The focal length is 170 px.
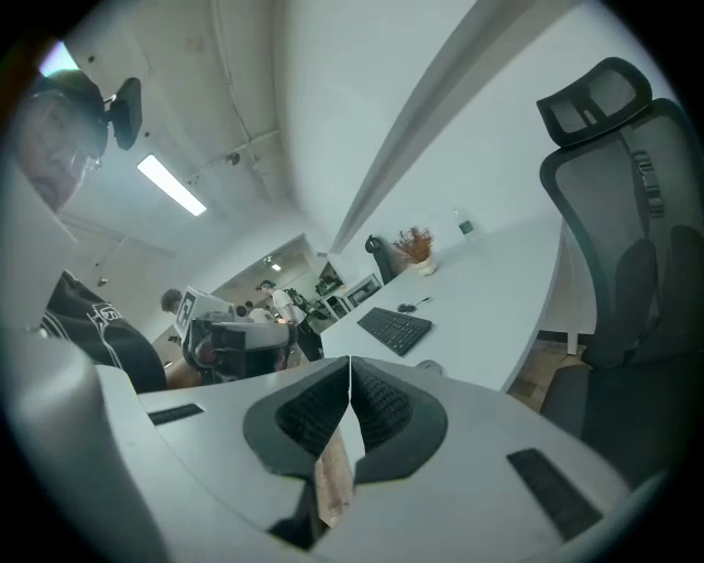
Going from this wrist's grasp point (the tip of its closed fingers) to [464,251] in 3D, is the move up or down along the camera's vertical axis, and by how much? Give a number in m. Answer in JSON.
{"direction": "up", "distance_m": 0.191}

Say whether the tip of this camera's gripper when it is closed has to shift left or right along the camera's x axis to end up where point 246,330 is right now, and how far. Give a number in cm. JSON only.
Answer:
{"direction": "left", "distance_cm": 8.6}

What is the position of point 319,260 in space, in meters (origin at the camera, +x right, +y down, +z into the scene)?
(-0.748, -0.415, 3.855)

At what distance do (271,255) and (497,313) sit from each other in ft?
11.75

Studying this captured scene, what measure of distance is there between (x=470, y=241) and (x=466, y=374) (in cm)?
83.0

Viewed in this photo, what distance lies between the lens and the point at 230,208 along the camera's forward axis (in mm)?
2689

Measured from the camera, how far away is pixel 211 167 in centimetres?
165.3

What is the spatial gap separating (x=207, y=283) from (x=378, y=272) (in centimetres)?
320.6

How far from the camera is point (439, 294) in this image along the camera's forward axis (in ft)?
1.84

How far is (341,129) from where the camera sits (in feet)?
3.08

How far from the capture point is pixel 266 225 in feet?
10.17

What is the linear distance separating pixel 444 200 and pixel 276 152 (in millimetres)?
2534

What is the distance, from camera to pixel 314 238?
3291 millimetres

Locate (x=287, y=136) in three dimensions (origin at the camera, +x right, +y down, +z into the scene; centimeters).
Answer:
(-79.9, -176.9, 164.3)

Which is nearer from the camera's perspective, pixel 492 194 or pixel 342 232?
pixel 492 194

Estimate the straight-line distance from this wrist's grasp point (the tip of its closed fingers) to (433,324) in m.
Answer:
0.40

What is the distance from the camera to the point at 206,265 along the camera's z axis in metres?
2.68

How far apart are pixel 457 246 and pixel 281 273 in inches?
169.93

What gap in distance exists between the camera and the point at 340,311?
3823 millimetres

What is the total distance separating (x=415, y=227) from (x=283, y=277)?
156.85 inches

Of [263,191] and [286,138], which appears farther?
[263,191]

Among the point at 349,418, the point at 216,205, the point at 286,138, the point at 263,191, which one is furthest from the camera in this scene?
the point at 263,191

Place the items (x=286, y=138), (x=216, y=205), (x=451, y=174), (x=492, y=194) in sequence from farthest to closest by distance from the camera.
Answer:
(x=216, y=205) > (x=286, y=138) > (x=451, y=174) > (x=492, y=194)

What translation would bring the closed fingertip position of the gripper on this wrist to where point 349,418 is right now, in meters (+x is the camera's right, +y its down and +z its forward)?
(0.003, 0.245, 0.184)

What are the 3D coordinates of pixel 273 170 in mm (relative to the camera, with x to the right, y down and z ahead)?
(-1331, -1824, 2407)

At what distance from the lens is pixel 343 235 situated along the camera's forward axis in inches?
96.70

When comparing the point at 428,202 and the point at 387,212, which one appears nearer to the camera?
the point at 428,202
